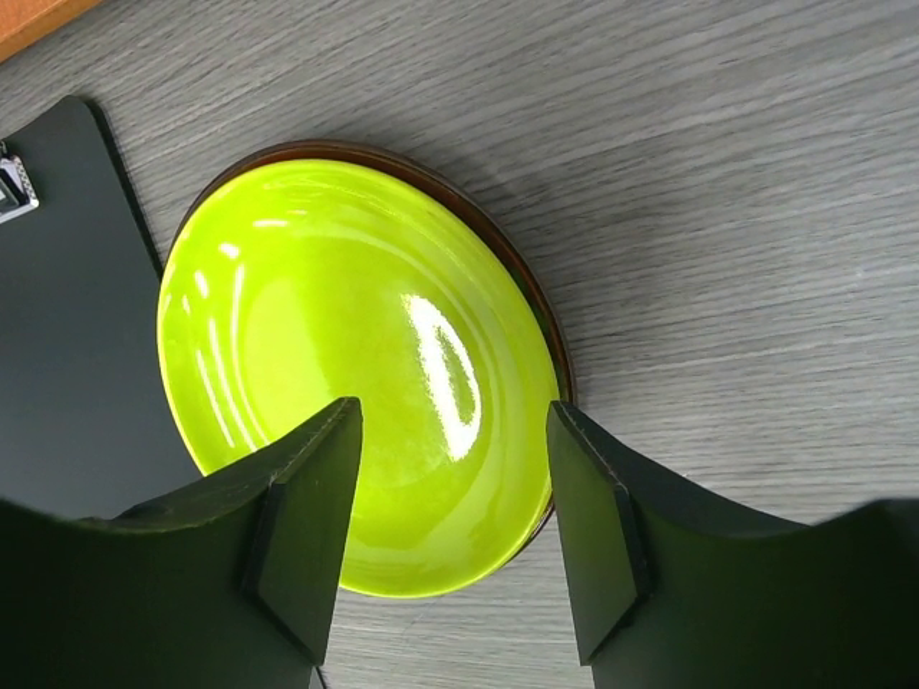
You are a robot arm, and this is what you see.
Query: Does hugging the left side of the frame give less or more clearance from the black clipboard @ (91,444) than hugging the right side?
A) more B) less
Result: B
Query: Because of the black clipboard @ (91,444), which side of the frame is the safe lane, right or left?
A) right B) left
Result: A
